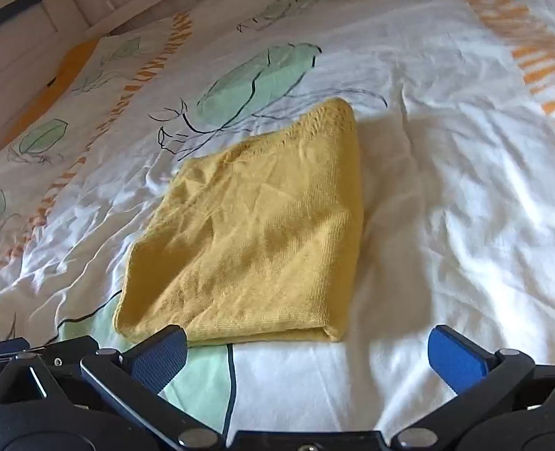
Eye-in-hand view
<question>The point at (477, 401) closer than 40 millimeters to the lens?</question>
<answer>nope</answer>
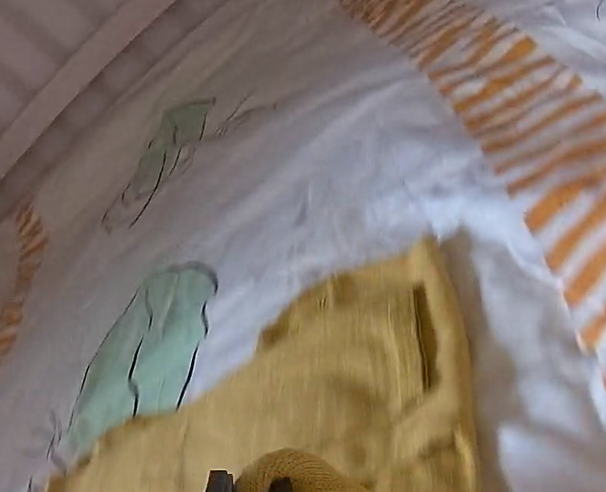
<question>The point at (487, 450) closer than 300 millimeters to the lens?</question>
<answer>yep</answer>
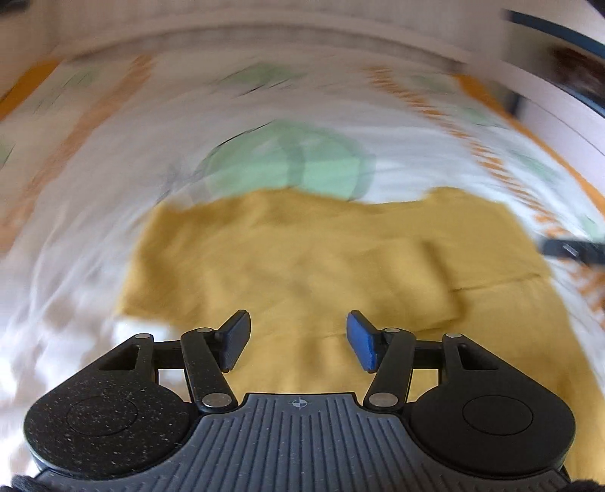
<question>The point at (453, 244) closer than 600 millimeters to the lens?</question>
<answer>yep</answer>
